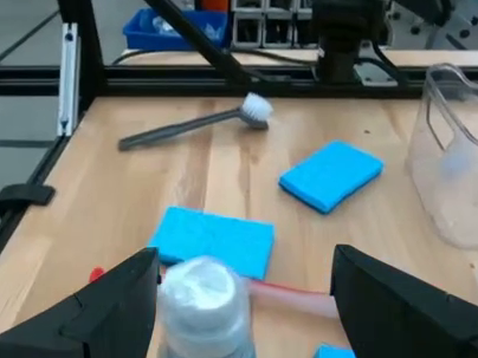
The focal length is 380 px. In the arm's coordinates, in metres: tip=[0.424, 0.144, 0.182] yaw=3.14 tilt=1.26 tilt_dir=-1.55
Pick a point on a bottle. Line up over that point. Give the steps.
Bottle: at (207, 352)
Going straight down, the gripper lands at: (242, 302)
Error right in the image ≈ -0.012 m
Error up in the image ≈ -0.010 m
Image right, in the arm's axes = (cos(yaw), sin(yaw)) = (cos(3.14), sin(3.14)) = (-1.000, 0.002)
Image up, in the arm's axes = (-sin(yaw), cos(yaw)) = (-0.002, -1.000)
Move = error right × image right + error up × image up = -0.012 × (-1.000, 0.002) + (-0.010) × (-0.002, -1.000) = (0.012, 0.010) m
Goal = tip + move = (0.424, 0.144) + (0.012, 0.010) = (0.436, 0.154) m
Distance to move = √(0.012² + 0.010²) = 0.016 m
Lined up to begin with (within 0.02 m)? 0.016 < 0.02, so yes
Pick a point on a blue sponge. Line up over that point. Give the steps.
Blue sponge: at (194, 234)
Going straight down, the gripper lands at: (242, 302)
Error right in the image ≈ -0.031 m
Error up in the image ≈ 0.175 m
Image right, in the arm's axes = (cos(yaw), sin(yaw)) = (cos(3.14), sin(3.14)) = (-1.000, 0.002)
Image up, in the arm's axes = (-sin(yaw), cos(yaw)) = (-0.002, -1.000)
Move = error right × image right + error up × image up = -0.031 × (-1.000, 0.002) + 0.175 × (-0.002, -1.000) = (0.031, -0.175) m
Goal = tip + move = (0.424, 0.144) + (0.031, -0.175) = (0.455, -0.031) m
Distance to move = √(0.031² + (-0.175)²) = 0.178 m
Lined up to begin with (within 0.02 m)? 0.178 ≥ 0.02, so no
